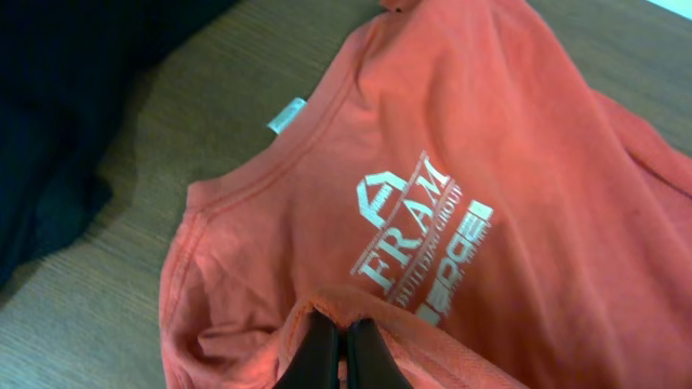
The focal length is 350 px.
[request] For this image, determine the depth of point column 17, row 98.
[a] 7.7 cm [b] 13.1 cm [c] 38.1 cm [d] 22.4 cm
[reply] [d]
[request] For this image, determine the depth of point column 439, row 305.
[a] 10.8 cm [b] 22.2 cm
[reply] [b]
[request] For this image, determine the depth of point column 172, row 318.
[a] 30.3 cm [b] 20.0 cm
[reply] [b]
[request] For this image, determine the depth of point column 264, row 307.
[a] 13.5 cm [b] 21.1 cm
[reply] [b]
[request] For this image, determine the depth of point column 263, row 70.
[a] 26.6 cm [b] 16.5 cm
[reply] [a]
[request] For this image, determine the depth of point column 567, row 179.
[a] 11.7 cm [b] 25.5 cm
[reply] [b]
